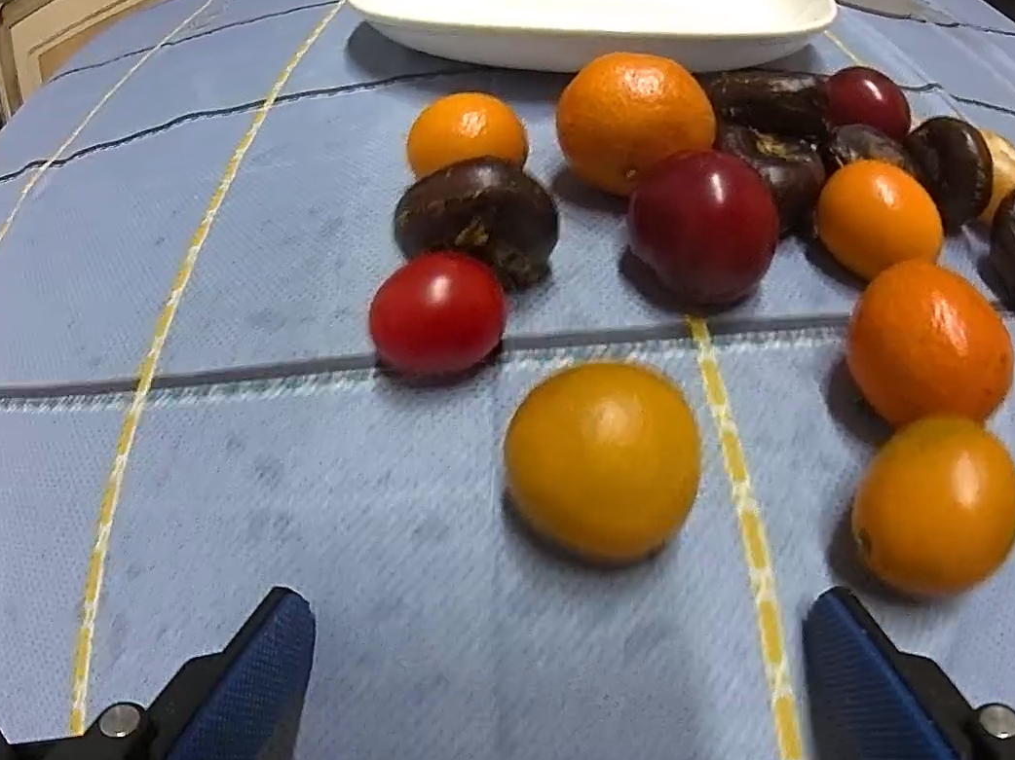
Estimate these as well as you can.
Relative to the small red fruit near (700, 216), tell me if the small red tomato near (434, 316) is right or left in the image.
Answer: left
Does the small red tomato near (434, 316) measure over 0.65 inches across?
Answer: Yes.
